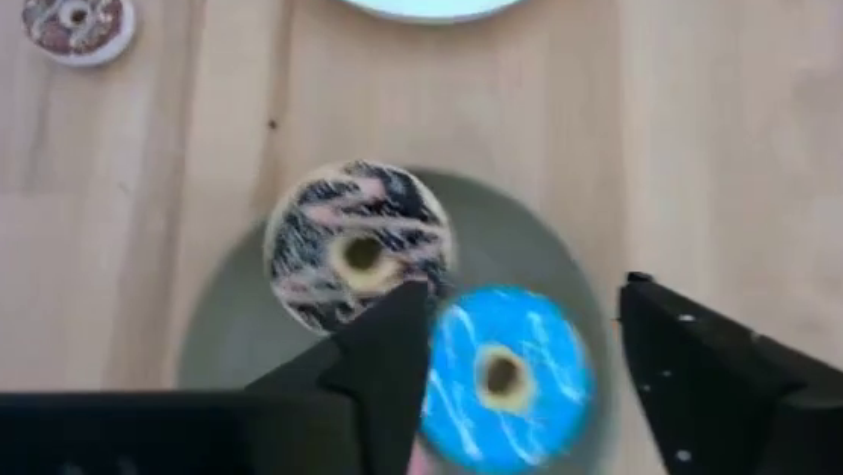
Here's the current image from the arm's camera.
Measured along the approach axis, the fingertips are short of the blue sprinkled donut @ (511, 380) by 3 in.
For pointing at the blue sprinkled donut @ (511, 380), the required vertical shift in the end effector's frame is down.
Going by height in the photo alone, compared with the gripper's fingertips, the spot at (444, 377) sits lower.
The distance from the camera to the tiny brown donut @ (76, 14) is 9 in.
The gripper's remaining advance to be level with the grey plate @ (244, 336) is 4 in.
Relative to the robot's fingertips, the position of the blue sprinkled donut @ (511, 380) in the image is lower.
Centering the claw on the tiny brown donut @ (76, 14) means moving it 8 in to the left and 2 in up.
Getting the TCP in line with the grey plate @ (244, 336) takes 5 in to the left and 3 in down.
